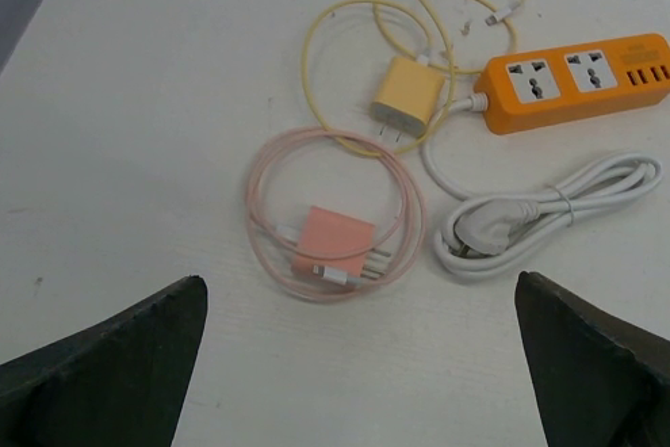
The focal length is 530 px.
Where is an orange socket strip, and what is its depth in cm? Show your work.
Position in the image: (565, 83)
Edges: (572, 46), (586, 117)
Span in pixels = sqrt((586 - 572)^2 + (117 - 46)^2) = 72 px
True span: about 5.4 cm
Distance = focal length * true span / span in pixels = 530 * 5.4 / 72 = 39.8 cm
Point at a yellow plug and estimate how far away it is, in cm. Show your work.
Position in the image: (405, 102)
Edges: (394, 128), (422, 63)
Span in pixels = sqrt((422 - 394)^2 + (128 - 63)^2) = 71 px
True span: about 5.0 cm
Distance = focal length * true span / span in pixels = 530 * 5.0 / 71 = 37.3 cm
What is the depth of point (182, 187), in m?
0.343
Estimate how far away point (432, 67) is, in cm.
40.6
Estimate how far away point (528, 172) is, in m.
0.388
